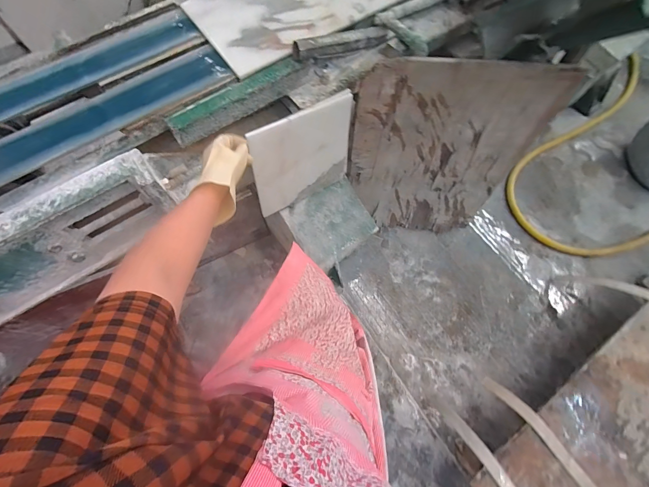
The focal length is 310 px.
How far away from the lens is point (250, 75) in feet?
2.358

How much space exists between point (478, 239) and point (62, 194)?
1458 mm

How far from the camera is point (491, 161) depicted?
100.6 cm

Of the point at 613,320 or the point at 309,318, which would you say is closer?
the point at 309,318

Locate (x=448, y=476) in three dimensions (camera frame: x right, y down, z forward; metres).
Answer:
(0.432, 0.810, 1.096)

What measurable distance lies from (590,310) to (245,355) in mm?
1432

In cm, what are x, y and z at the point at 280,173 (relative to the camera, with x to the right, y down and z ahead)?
(-12.3, -19.6, 86.9)

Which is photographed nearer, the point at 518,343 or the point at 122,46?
the point at 122,46

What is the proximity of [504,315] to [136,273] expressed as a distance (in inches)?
53.88

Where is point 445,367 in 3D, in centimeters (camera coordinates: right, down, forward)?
(46.7, 48.0, 121.5)

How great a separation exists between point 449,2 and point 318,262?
0.827 metres

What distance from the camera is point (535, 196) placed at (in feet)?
4.668

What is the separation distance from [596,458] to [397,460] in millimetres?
582

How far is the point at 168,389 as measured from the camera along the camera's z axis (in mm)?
222

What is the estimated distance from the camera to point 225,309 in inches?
50.52

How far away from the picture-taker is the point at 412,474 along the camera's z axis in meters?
1.087

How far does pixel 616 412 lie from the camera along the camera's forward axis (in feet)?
3.126

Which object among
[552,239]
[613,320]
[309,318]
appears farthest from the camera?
[552,239]

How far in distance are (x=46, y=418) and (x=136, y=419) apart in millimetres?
49

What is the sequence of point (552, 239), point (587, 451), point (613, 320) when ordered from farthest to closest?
point (552, 239) > point (613, 320) > point (587, 451)

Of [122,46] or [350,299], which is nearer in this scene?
[122,46]

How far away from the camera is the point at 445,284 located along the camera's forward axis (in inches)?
51.98

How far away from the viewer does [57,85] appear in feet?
2.344
